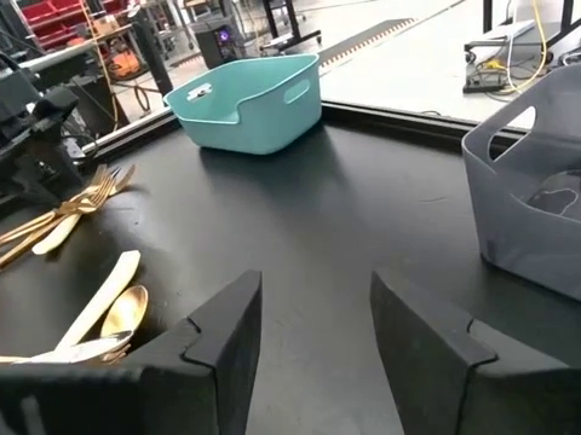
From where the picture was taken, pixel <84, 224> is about 47.7 centimetres away.
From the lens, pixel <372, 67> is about 379.4 centimetres away.
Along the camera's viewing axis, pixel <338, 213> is 35.3 centimetres out.
